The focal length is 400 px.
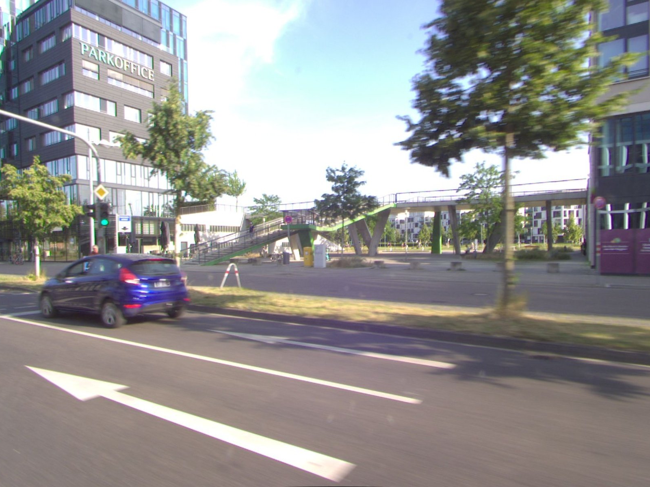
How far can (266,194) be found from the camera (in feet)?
173

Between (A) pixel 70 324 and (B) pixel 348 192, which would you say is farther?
(B) pixel 348 192

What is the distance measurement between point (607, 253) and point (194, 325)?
1786cm

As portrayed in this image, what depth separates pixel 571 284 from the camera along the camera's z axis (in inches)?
598

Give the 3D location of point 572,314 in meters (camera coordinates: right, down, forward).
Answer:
(6.13, 1.69, 9.73)

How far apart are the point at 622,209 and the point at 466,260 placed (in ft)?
61.0

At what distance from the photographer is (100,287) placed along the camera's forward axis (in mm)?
8175

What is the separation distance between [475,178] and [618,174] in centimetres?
1999

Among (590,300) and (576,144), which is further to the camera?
(590,300)

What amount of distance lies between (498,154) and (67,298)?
392 inches

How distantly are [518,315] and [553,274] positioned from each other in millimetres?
13428

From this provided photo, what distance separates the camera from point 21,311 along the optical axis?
10141 millimetres

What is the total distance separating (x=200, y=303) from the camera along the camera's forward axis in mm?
8660

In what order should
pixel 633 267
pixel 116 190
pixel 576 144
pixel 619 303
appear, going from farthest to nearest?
1. pixel 116 190
2. pixel 633 267
3. pixel 619 303
4. pixel 576 144

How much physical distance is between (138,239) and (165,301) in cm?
4435

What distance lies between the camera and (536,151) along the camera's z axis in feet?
25.6

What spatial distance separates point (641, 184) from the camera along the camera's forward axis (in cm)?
1681

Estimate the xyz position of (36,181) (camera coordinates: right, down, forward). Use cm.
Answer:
(-1261, -262, 1778)

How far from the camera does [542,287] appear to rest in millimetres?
14854

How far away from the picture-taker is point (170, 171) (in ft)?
43.2

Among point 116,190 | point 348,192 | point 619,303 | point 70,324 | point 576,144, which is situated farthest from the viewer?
point 116,190

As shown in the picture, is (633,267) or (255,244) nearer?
(633,267)

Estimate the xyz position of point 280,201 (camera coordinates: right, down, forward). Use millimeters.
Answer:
(-5776, -5265, 52800)
